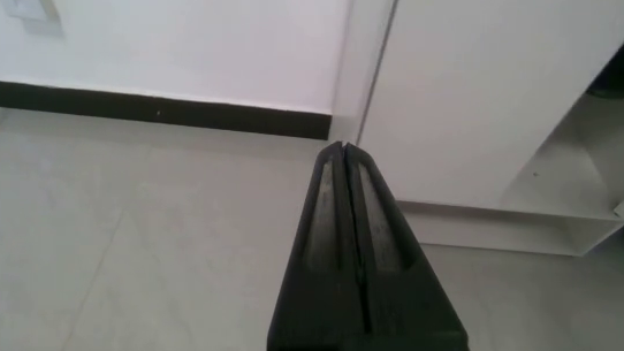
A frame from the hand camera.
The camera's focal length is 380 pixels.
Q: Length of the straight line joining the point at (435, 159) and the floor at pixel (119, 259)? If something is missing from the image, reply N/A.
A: 563 millimetres
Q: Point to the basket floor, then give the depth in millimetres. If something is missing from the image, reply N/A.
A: N/A
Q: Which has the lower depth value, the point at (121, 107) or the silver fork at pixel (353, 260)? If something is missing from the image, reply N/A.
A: N/A
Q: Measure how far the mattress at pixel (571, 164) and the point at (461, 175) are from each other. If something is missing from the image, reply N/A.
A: N/A
